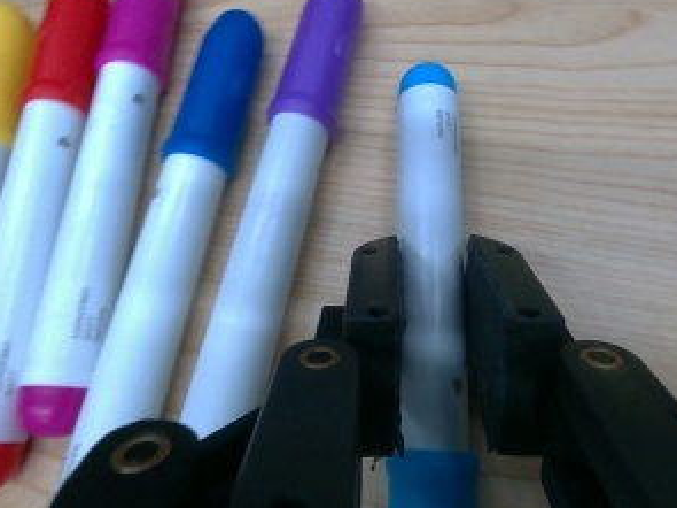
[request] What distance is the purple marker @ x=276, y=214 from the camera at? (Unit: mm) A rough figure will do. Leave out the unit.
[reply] 114
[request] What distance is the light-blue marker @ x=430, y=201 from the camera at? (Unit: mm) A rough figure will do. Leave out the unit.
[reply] 95
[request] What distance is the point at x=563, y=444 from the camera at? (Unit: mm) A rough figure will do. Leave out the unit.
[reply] 67
